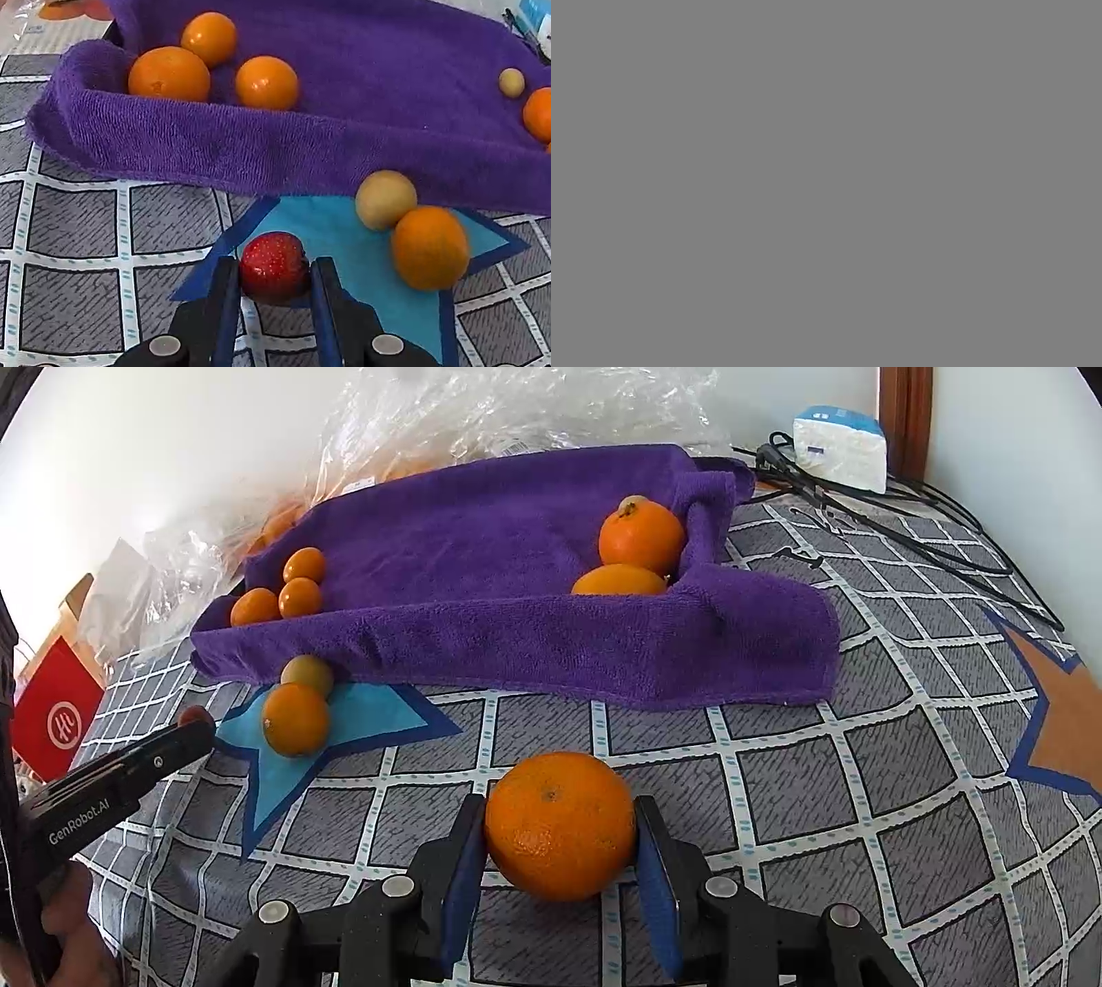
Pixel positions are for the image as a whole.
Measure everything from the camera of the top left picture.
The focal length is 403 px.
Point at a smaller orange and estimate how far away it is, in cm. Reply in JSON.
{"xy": [430, 248], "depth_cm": 14.2}
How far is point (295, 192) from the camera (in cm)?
17.6
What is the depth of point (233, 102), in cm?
21.1
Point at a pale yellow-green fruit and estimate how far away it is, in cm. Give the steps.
Position in the image: (386, 200)
Edge pixels: (359, 218), (408, 179)
Span in the image = sqrt((408 - 359)**2 + (218 - 179)**2) = 63 px
Actual span ~ 2.7 cm
Depth = focal length * actual span / span in the image = 403 * 2.7 / 63 = 17.3 cm
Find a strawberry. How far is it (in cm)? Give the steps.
Position in the image: (273, 265)
Edge pixels: (270, 232), (277, 305)
Span in the image = sqrt((277 - 270)**2 + (305 - 232)**2) = 73 px
Actual span ~ 2.2 cm
Depth = focal length * actual span / span in the image = 403 * 2.2 / 73 = 12.1 cm
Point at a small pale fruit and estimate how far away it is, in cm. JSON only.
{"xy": [511, 83], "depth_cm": 28.0}
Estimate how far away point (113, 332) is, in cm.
11.9
